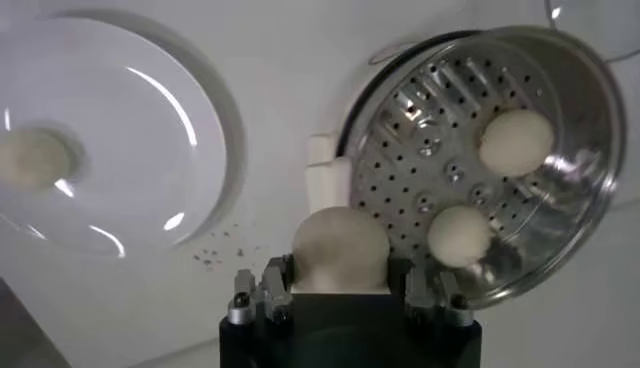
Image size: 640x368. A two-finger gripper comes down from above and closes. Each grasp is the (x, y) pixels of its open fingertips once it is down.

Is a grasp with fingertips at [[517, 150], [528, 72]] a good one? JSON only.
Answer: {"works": false, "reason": "finger_hits_object"}

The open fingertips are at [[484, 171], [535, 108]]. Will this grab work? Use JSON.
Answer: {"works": true}

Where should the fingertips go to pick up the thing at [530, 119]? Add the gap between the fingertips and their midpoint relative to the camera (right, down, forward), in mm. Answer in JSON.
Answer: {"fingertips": [[493, 177], [530, 103]], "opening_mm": 90, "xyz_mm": [215, -53, 378]}

